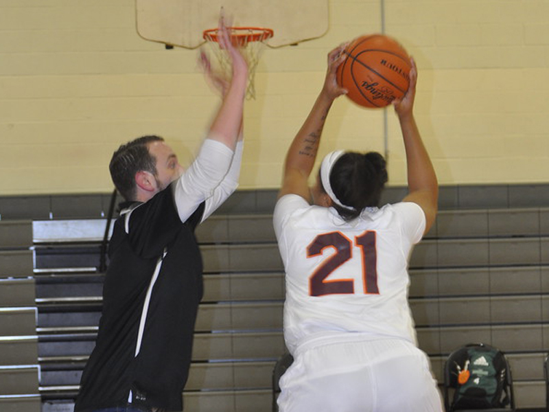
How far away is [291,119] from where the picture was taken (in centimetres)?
1474

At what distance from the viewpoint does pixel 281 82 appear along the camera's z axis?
1473 cm

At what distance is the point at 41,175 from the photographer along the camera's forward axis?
1452 cm

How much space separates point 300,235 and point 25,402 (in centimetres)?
860

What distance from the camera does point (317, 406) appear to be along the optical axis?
541 centimetres

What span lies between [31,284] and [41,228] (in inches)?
21.5

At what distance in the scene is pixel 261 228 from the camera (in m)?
14.6

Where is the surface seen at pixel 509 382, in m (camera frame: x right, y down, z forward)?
(1.74, 1.30, 11.19)

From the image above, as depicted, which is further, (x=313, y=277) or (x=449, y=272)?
(x=449, y=272)

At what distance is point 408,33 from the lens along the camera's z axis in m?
14.8

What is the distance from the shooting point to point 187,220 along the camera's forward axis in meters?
5.83

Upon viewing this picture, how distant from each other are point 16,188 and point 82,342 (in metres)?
1.64

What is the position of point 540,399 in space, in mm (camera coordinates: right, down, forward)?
(2522, 1832, 14359)

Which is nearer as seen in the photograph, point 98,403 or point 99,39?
point 98,403

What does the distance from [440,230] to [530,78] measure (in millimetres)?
1797

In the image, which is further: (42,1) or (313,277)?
(42,1)

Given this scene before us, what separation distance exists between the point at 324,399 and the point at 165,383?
606 millimetres

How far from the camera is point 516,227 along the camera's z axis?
14711 mm

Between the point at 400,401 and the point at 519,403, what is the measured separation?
916 cm

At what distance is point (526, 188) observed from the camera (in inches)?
591

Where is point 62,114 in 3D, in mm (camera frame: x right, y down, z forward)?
(-2036, -878, 14516)
